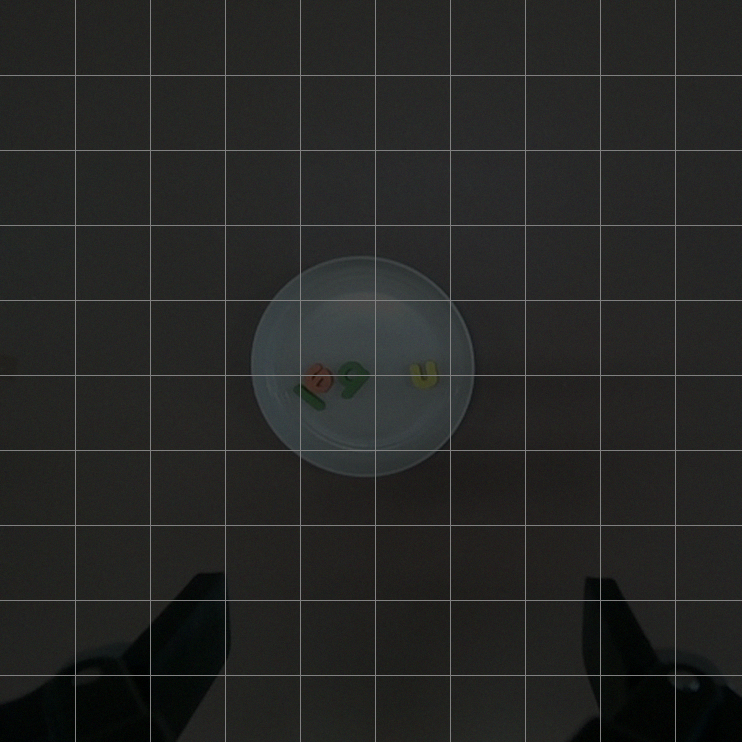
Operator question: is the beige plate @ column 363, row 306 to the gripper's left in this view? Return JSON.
{"estimate": true}
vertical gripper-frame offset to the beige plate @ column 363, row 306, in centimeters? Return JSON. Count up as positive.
{"up_cm": 7.3}
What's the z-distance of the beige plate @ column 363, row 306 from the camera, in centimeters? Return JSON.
{"estimate_cm": 54.4}
